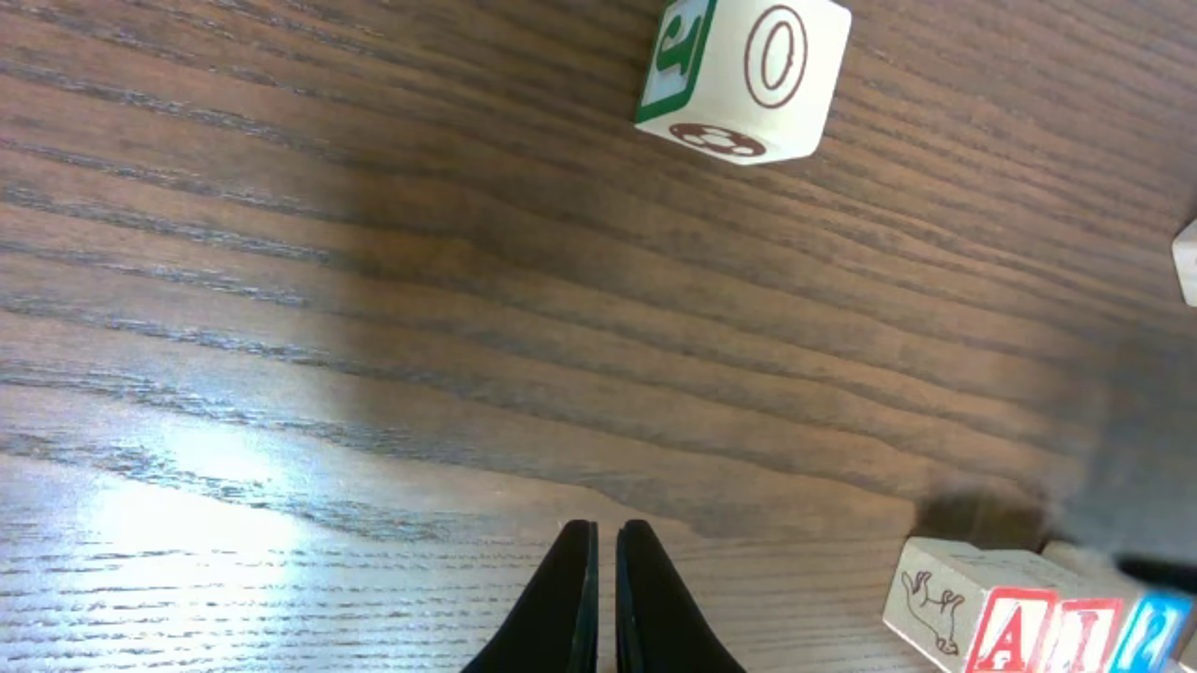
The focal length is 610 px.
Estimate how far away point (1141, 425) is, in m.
0.226
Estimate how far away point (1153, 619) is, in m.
0.194
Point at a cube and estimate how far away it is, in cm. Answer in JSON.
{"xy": [745, 62], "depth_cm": 11.6}
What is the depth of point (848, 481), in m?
0.181
